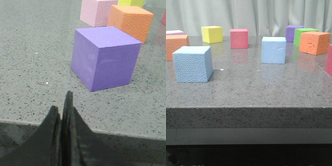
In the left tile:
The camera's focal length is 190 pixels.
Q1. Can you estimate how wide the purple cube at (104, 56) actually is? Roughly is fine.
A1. 8 centimeters.

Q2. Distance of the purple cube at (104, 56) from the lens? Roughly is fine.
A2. 21 centimeters.

